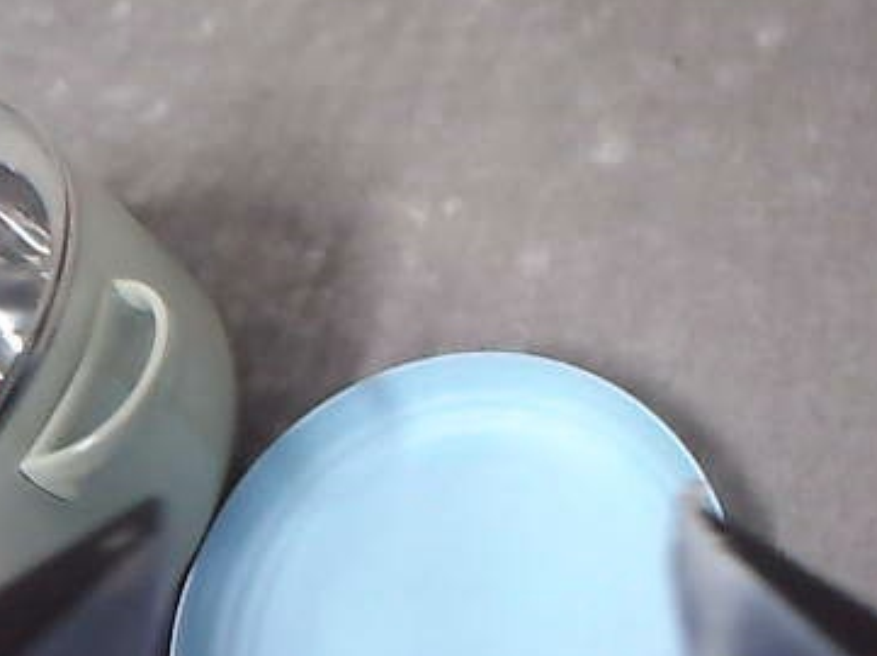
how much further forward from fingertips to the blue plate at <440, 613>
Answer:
0.211 meters more.
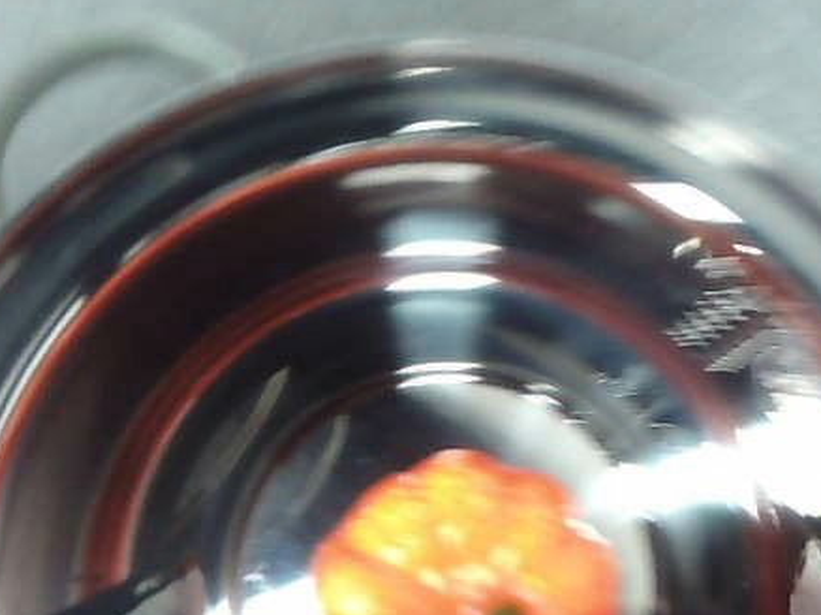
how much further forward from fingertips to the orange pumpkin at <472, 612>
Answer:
0.048 meters more.
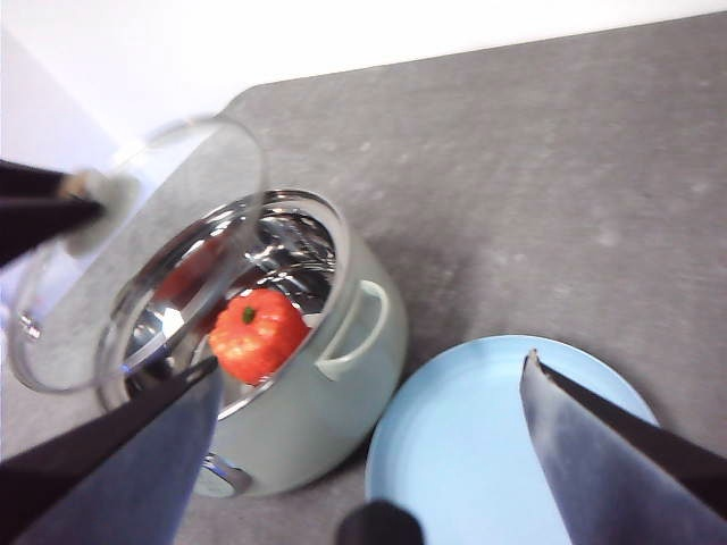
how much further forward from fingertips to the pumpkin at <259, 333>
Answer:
0.245 meters more.
